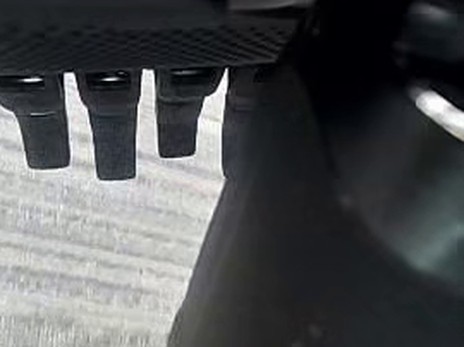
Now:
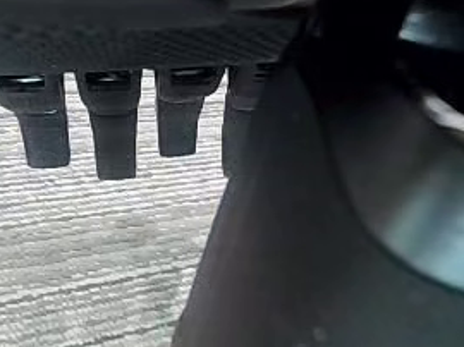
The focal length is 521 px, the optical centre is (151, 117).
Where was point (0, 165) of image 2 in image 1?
out of view
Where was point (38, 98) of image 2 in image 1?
on the gripper
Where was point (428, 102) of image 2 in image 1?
on the gripper
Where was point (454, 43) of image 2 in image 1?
on the gripper
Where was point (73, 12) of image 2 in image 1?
on the gripper
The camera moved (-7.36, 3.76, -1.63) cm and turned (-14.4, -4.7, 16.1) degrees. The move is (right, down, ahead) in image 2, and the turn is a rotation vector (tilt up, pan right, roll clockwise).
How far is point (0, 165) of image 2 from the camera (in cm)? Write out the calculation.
Match in image 1: out of view, so can't triangulate
Depth by eye ≈ 29.5 cm
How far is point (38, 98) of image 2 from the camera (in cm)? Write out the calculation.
Match in image 1: it moves with the camera, so can't triangulate
Depth by eye ≈ 13.4 cm
